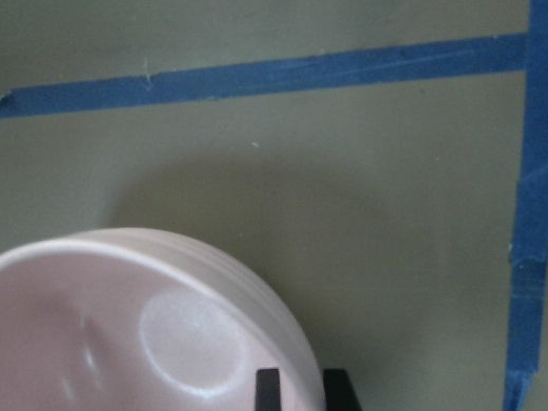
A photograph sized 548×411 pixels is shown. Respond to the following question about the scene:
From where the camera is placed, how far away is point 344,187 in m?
0.159

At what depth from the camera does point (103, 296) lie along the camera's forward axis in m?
0.178

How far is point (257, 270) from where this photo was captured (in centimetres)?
17.3

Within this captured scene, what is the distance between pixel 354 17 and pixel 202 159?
0.215ft

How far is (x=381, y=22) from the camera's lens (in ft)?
0.475

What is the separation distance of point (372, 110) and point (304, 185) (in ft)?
0.105

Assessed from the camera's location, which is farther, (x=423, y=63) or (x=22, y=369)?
(x=22, y=369)

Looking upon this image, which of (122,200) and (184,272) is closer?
(184,272)

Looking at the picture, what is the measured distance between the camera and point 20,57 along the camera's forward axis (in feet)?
0.564

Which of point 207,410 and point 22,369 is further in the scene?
point 207,410

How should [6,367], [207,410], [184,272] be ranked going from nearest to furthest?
1. [184,272]
2. [6,367]
3. [207,410]

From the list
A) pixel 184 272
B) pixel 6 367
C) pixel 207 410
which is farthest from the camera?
pixel 207 410

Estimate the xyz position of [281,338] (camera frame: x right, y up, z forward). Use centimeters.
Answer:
(0.2, -4.0, 14.3)

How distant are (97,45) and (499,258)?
0.486ft

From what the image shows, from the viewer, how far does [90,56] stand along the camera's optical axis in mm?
166

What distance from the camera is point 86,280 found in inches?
6.77

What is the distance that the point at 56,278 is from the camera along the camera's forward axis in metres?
0.166

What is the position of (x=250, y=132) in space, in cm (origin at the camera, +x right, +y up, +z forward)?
(-0.8, 2.4, 16.1)

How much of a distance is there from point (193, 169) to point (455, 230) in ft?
0.291

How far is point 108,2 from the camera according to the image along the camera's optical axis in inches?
6.31

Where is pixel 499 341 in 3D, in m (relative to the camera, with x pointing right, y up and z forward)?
(0.075, -0.045, 0.161)

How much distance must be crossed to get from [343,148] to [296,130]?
0.016m

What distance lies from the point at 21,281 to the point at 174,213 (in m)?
0.054
